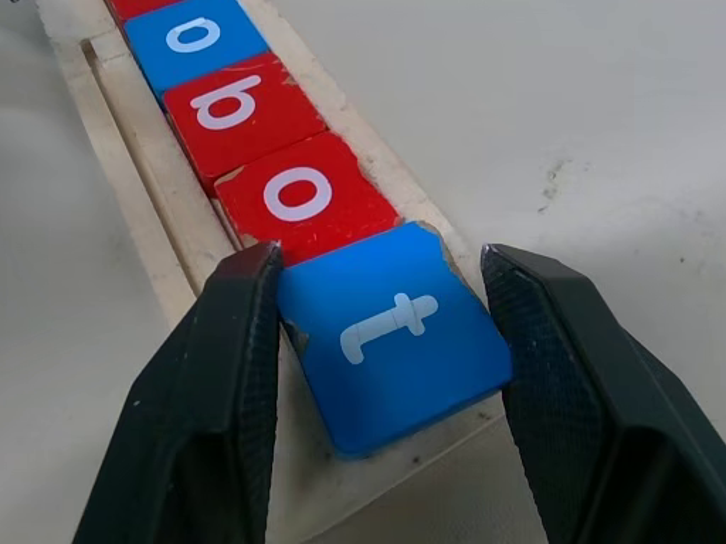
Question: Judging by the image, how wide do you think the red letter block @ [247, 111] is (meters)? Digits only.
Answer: 0.03

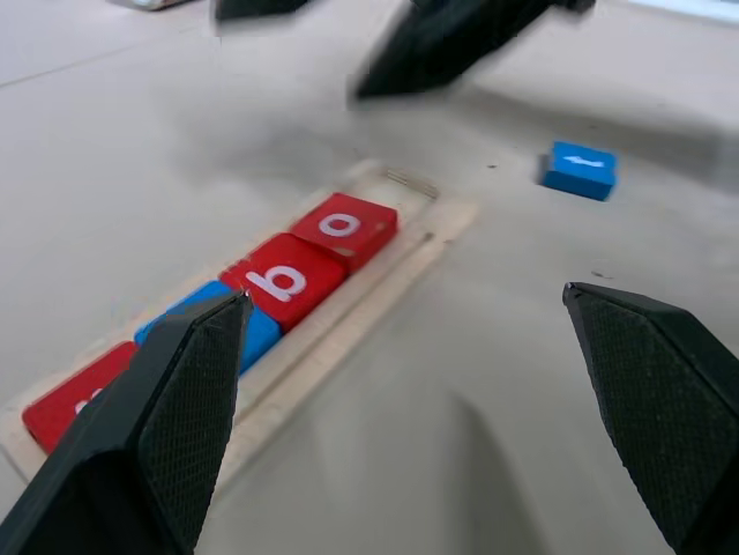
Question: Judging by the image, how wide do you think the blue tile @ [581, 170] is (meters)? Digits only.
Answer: 0.03

